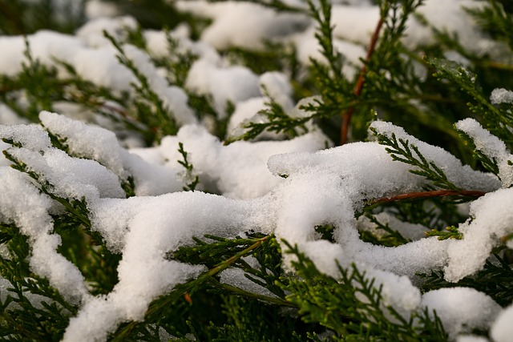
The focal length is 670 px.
[request] Which is at a greater distance from the camera, the clump of snow at (111, 154) or the conifer sprig at (147, 98)?
[reply] conifer sprig
[request] The twig at (359, 83) — how wide is it in reality? In millimeters, please.
[reply] 4
[request] Estimate the camera's range to the twig at (359, 83). In millimeters, please.
[reply] 392
